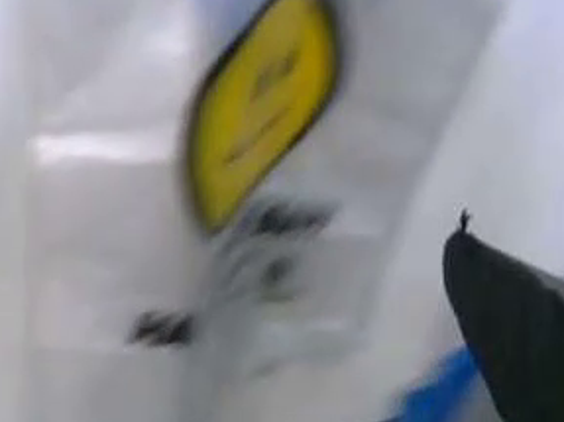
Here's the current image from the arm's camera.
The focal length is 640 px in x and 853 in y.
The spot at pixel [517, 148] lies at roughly 0.609 metres from the camera.
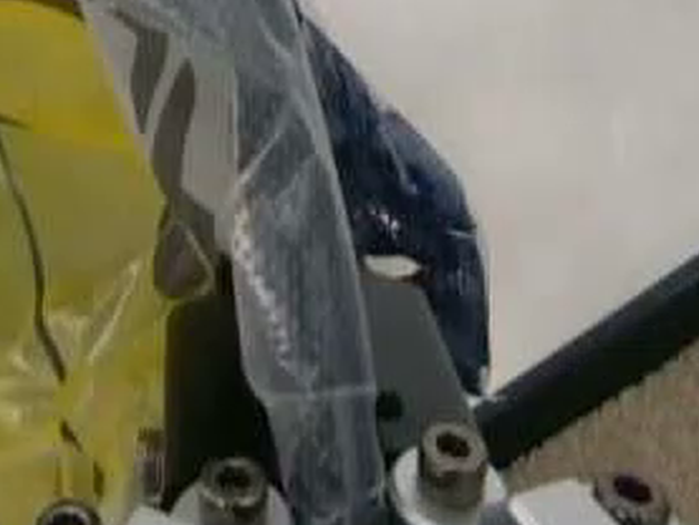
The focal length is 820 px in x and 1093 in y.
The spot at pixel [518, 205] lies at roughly 0.492 metres from the camera.
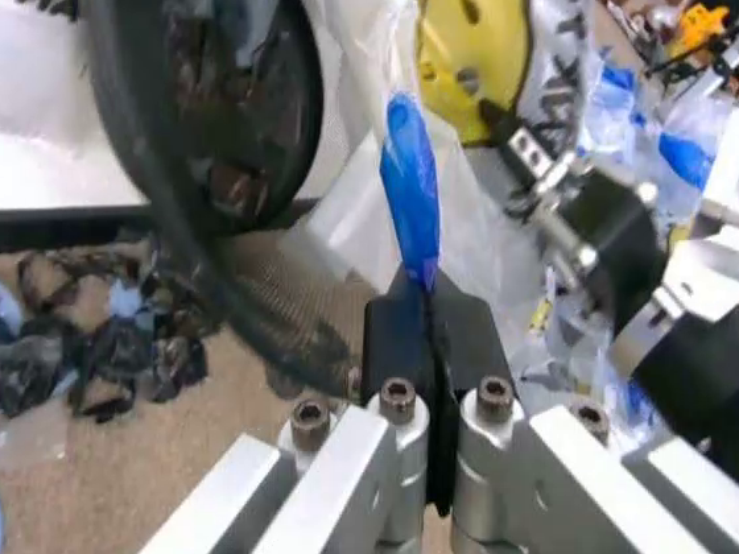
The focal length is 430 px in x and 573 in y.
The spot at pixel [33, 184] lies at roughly 0.456 metres from the camera.
